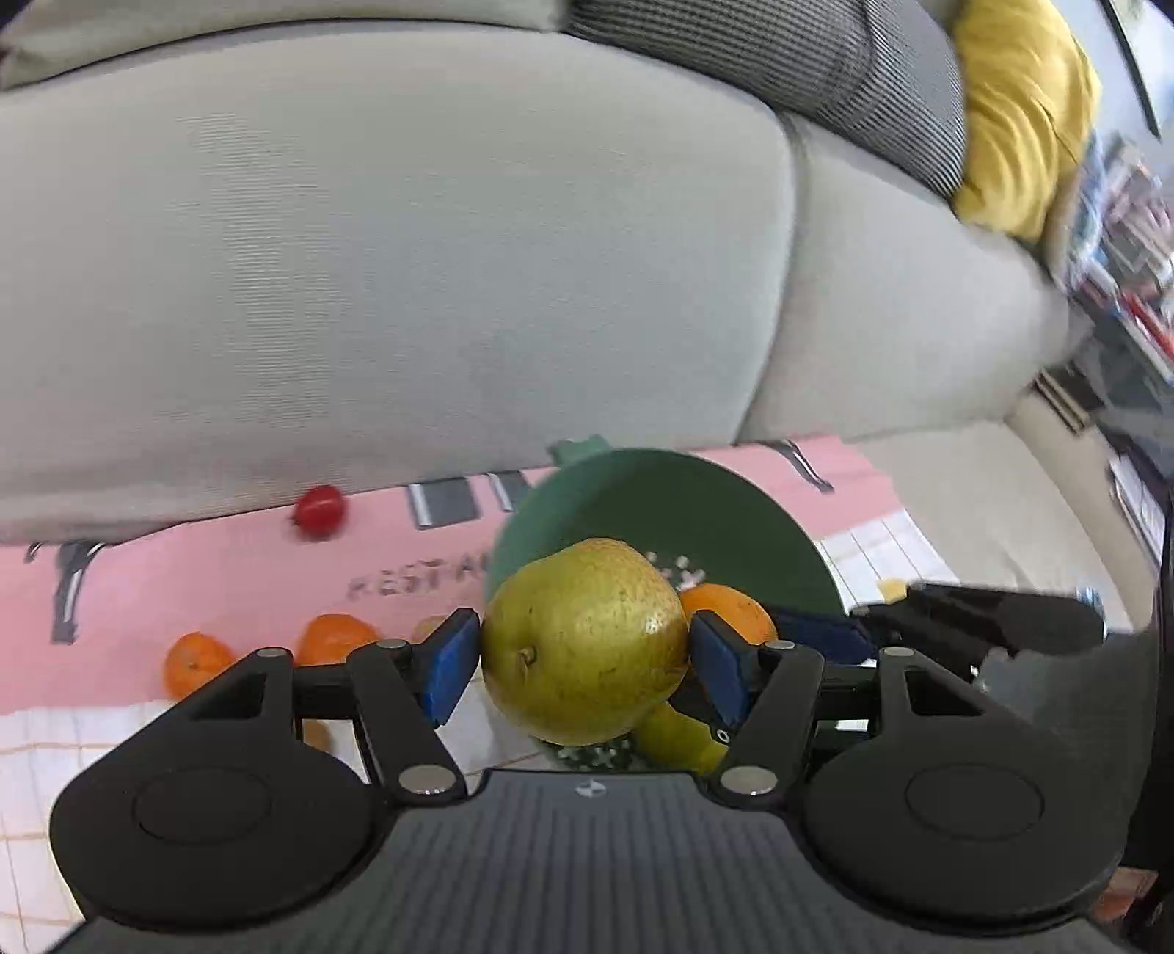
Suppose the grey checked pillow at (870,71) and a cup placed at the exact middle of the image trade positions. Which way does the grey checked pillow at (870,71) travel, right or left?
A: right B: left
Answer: B
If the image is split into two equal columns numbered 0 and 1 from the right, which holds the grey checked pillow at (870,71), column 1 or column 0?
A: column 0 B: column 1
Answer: A
